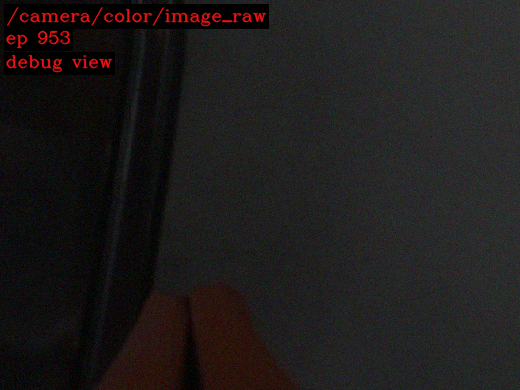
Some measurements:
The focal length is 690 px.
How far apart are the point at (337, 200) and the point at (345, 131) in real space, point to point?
From the point at (337, 200) to the point at (345, 131) it is 0.019 metres.
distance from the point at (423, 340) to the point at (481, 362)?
Straight-line distance, the point at (423, 340) to the point at (481, 362): 0.016 metres.
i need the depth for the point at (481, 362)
The camera sees the point at (481, 362) at a depth of 0.196 metres.
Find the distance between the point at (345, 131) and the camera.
The point at (345, 131) sits 0.193 metres from the camera.
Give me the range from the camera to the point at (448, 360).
Seen from the camera, the point at (448, 360) lies at a depth of 0.196 metres.
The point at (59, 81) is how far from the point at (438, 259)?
The actual distance between the point at (438, 259) and the point at (59, 81) is close to 0.114 metres.
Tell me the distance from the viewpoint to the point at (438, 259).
From the viewpoint of this photo, the point at (438, 259) is 0.195 metres away.
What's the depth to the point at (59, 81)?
The point at (59, 81) is at a depth of 0.185 metres.
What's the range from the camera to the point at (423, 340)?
The point at (423, 340) lies at roughly 0.196 metres from the camera.
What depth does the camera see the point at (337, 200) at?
The camera is separated from the point at (337, 200) by 0.194 metres.
